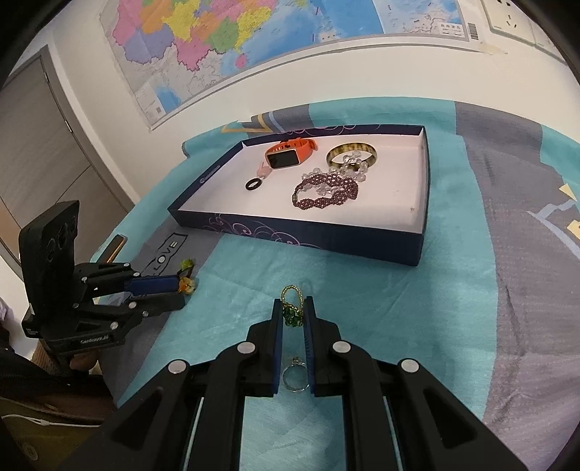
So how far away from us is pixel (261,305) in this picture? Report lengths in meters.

0.160 meters

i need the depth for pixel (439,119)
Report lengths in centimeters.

23.9 centimeters

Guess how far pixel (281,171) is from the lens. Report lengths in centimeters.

28.1 centimeters

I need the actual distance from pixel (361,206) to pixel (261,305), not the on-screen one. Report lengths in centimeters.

12.1 centimeters

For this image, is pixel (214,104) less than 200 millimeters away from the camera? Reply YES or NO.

NO

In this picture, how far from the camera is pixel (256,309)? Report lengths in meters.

0.159 meters

